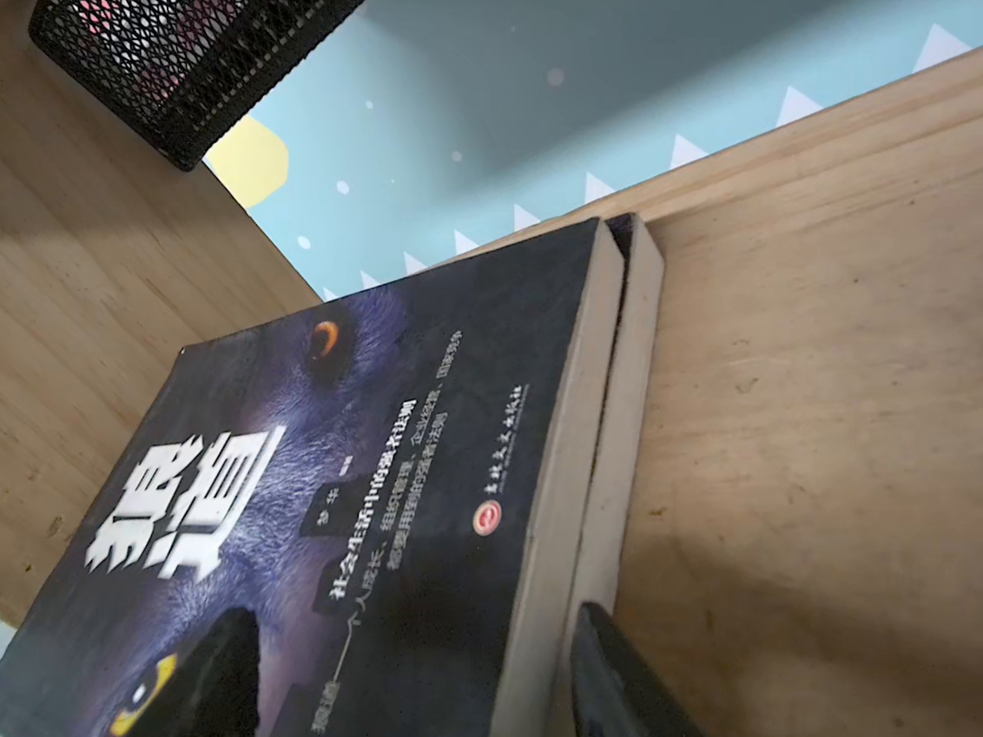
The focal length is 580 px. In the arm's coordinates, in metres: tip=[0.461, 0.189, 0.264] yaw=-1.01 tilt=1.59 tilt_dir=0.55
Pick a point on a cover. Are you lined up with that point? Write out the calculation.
Cover: at (320, 485)
Going straight down, the gripper lands at: (426, 666)
Gap right in the image ≈ -0.026 m
Gap up in the image ≈ 0.053 m
Image right, in the arm's axes = (cos(yaw), sin(yaw)) = (cos(-1.01), sin(-1.01)) = (0.532, -0.847)
Image up, in the arm's axes = (-sin(yaw), cos(yaw)) = (0.847, 0.532)
Move = gap right × image right + gap up × image up = -0.026 × (0.532, -0.847) + 0.053 × (0.847, 0.532) = (0.031, 0.050) m
Target = tip + move = (0.461, 0.189) + (0.031, 0.050) = (0.492, 0.239) m
Length of the move = √(0.031² + 0.050²) = 0.059 m
Lined up (within 0.02 m)? 0.059 ≥ 0.02, so no
